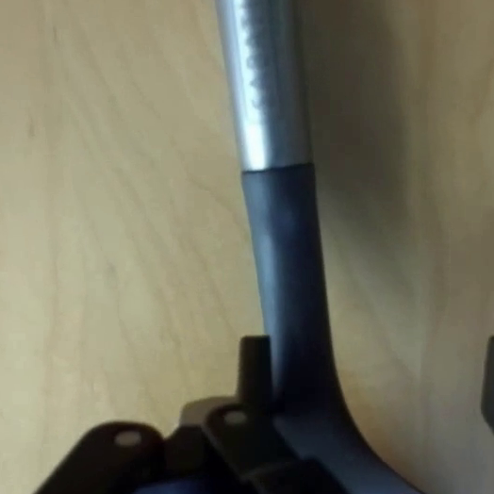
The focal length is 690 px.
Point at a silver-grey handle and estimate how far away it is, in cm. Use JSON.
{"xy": [263, 63], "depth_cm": 15.2}
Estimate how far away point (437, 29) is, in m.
0.172
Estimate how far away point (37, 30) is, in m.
0.180
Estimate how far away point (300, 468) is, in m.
0.101
